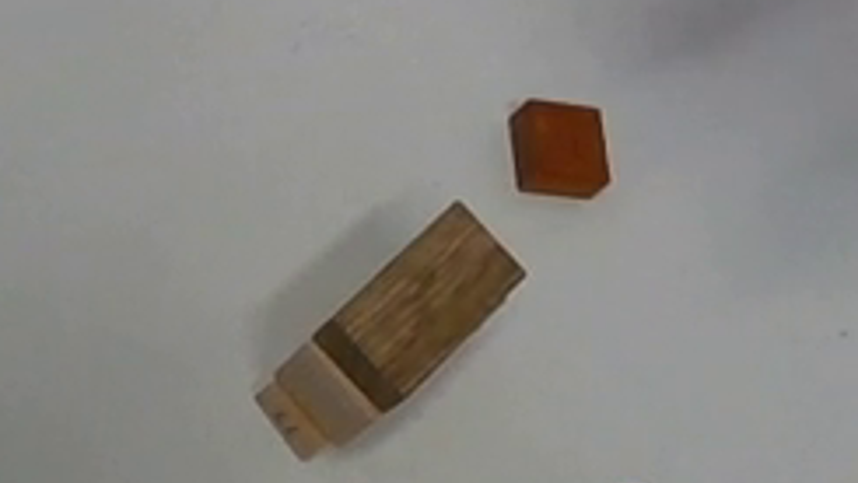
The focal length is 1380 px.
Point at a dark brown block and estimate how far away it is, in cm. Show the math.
Position in the image: (555, 134)
Edge pixels: (513, 150), (604, 150)
Size in the image = 604 − 513 = 91 px
True size ≈ 3.3 cm
Distance = focal length × true size ÷ size in the image = 1380 × 3.3 ÷ 91 = 50.0 cm
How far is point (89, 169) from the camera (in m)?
0.428
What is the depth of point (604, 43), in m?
0.516
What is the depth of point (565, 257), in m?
0.476
